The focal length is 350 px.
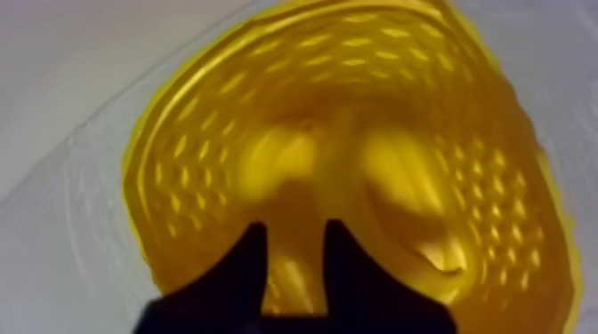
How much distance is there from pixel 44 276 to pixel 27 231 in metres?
0.057

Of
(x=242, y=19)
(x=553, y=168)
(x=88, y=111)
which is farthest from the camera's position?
(x=88, y=111)

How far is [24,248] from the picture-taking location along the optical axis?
11.40 inches

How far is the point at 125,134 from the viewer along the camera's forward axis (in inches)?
10.93

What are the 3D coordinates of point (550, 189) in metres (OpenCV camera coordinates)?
(0.186, 0.017, 0.219)

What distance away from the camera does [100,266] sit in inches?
10.63

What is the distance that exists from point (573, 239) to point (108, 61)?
440mm

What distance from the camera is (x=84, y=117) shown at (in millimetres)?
285

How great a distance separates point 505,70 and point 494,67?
0.036 feet

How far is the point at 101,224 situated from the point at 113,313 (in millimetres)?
84

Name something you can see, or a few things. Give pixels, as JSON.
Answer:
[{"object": "basket", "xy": [178, 151]}]

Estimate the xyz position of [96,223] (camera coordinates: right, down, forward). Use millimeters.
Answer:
(-197, 51, 275)

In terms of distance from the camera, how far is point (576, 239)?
211mm

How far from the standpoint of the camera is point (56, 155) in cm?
29.0

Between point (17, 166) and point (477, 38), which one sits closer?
point (477, 38)

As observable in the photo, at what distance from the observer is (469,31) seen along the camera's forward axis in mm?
242

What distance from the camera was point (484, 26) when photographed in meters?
0.241

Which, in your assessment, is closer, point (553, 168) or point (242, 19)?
point (553, 168)
